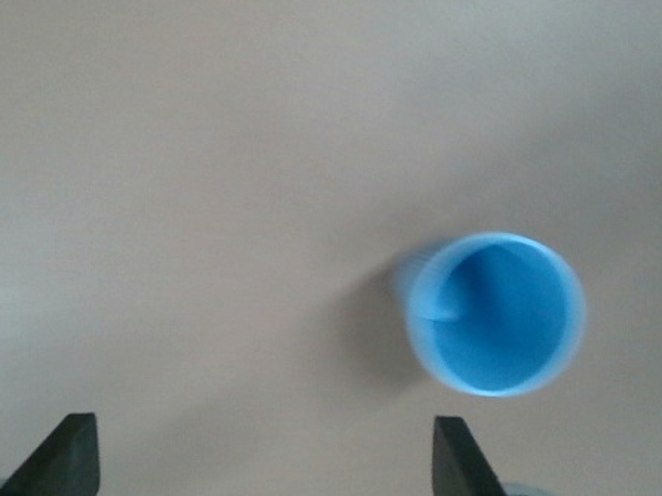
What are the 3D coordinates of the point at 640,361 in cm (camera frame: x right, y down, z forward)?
(21.6, 7.9, 41.4)

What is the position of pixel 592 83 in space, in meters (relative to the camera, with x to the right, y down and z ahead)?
(0.173, -0.109, 0.385)

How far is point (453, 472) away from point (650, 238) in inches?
13.23

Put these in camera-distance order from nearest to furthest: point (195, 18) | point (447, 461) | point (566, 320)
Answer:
1. point (447, 461)
2. point (566, 320)
3. point (195, 18)

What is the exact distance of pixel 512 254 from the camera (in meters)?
0.36

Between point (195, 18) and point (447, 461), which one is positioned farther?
point (195, 18)

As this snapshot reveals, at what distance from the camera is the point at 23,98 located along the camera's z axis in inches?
13.83

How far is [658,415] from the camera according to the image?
0.42 metres

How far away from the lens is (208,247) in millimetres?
375

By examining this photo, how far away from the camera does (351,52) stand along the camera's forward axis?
368 millimetres

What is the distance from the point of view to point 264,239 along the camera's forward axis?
1.240 ft

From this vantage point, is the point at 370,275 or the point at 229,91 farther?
the point at 370,275

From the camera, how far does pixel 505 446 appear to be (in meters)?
0.41

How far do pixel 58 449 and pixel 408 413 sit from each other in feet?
1.01

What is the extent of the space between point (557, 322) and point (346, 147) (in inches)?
6.49

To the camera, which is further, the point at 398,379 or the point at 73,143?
the point at 398,379

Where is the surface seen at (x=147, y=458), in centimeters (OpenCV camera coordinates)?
(-12.5, 14.3, 38.8)

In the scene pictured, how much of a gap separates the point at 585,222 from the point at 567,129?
6.3 centimetres

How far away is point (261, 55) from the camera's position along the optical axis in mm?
363

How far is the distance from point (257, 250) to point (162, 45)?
0.14m

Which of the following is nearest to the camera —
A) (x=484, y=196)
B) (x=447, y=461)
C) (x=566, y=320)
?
(x=447, y=461)

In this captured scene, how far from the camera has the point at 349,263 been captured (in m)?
0.39

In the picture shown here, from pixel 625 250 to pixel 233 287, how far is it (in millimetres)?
268
